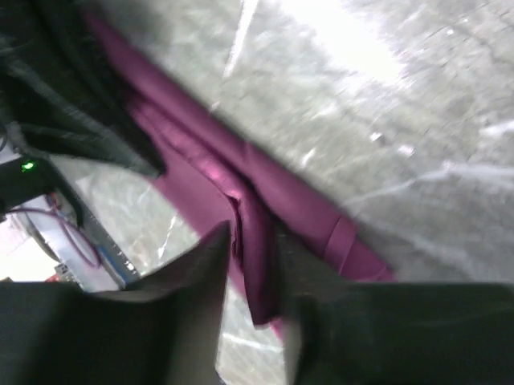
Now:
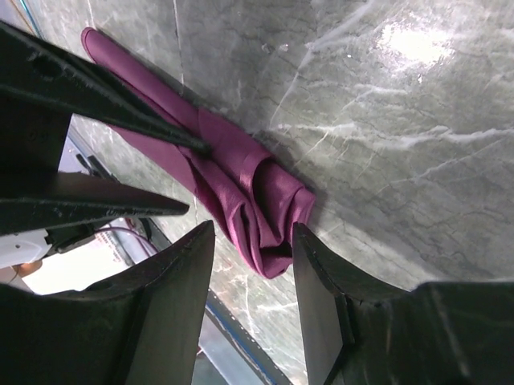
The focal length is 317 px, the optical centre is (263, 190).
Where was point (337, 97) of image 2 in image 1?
[458, 225]
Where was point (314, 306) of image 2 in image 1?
on the gripper
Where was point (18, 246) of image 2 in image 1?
out of view
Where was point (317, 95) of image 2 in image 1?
[429, 212]
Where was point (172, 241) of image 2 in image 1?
[115, 238]
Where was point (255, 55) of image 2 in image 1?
[356, 138]
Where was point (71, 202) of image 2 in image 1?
moved
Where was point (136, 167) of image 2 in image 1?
hidden
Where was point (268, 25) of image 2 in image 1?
[397, 119]
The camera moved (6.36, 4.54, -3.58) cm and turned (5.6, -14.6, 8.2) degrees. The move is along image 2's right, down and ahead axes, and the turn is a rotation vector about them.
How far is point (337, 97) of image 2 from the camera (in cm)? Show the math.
Match in image 1: (458, 225)
Lens distortion: small
Without the rotation = (458, 225) rotated by (-5.6, 14.6, -8.2) degrees = (604, 227)
Shift in x = 604 - 337 = 267 px
Pixels from centre = 604 - 263 = 341 px
Depth = (focal length · move right - pixels from centre · move ahead) / shift = (317 · 6.36 - 341 · (-3.58)) / 267 = (2016.12 - (-1220.78)) / 267 = 3236.9 / 267 = 12.1 cm
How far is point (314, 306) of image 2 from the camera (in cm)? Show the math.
Match in image 1: it moves with the camera, so can't triangulate
Depth by eye ≈ 8.6 cm
